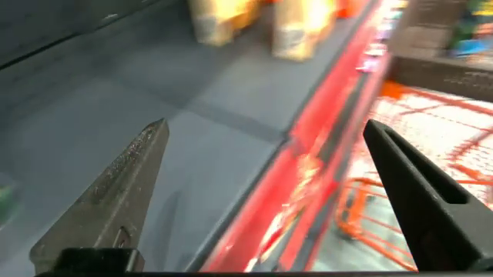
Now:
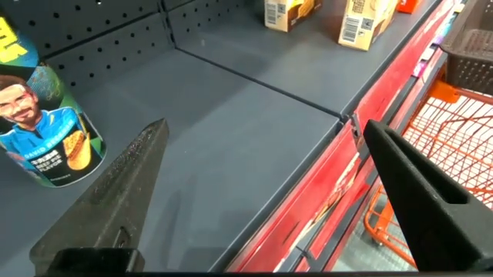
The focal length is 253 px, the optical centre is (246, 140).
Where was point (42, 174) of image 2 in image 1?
out of view
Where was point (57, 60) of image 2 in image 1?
out of view
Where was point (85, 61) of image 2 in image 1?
out of view
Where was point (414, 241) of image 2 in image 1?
on the gripper
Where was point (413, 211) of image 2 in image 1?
on the gripper
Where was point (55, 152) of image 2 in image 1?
out of view
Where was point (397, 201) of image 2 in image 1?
on the gripper
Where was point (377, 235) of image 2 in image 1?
[349, 230]
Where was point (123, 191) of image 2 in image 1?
on the gripper
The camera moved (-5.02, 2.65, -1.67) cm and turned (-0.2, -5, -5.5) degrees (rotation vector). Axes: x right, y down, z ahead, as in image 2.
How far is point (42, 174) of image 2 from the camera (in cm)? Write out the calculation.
Same point in image 1: out of view, so can't triangulate
Estimated depth ≈ 21.1 cm
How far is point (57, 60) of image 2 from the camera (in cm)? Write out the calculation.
Same point in image 1: out of view, so can't triangulate
Estimated depth ≈ 28.6 cm
